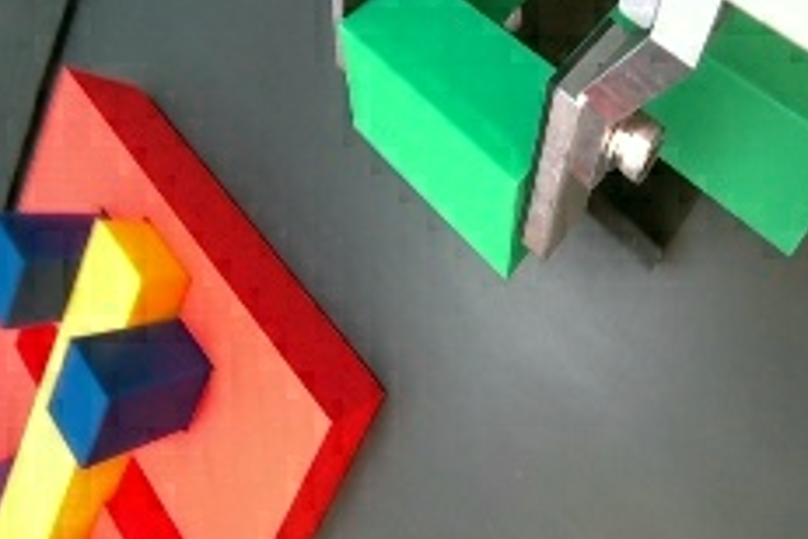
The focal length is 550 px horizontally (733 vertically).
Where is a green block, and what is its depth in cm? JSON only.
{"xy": [449, 99], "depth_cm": 14.4}
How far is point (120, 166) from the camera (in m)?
0.299
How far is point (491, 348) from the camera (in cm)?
26.6
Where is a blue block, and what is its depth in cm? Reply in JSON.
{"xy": [117, 390], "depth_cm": 22.6}
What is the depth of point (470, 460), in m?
0.270
